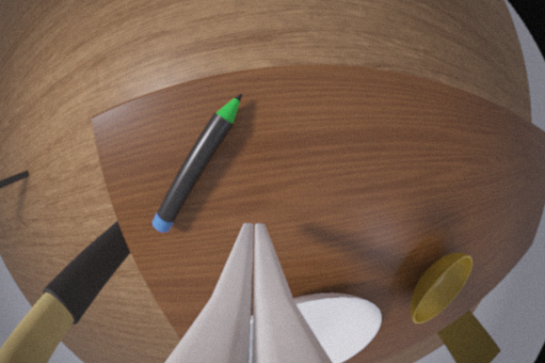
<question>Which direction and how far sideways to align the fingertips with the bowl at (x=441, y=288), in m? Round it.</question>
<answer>0.30 meters to the right</answer>
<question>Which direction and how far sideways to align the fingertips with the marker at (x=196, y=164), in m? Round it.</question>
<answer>0.04 meters to the left</answer>
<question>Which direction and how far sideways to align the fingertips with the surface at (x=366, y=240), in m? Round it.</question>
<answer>0.11 meters to the right</answer>
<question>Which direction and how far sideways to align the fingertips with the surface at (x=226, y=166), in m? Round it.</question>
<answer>0.02 meters to the left</answer>
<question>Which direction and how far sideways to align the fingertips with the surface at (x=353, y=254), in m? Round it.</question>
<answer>0.10 meters to the right</answer>
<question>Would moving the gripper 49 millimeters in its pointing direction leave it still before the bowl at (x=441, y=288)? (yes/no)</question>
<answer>no</answer>
